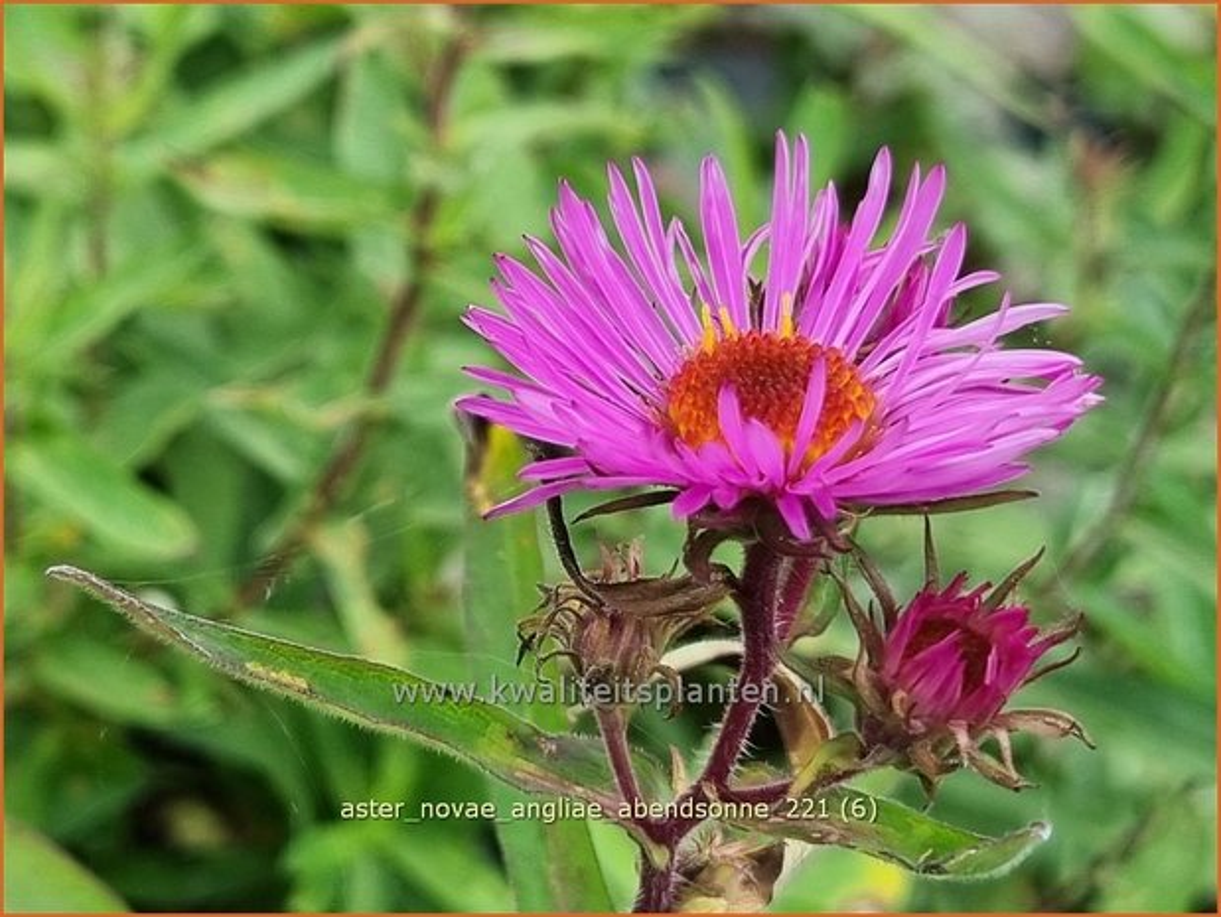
The span of the orange disc floret along its longest direction is 1.3 cm.
Judging from the image, the green leaf at pixel (373, 697) is about 3.9 cm long.
Taking depth into account, the purple stem at pixel (742, 708) and the orange disc floret at pixel (766, 389) are 2.0 cm apart.
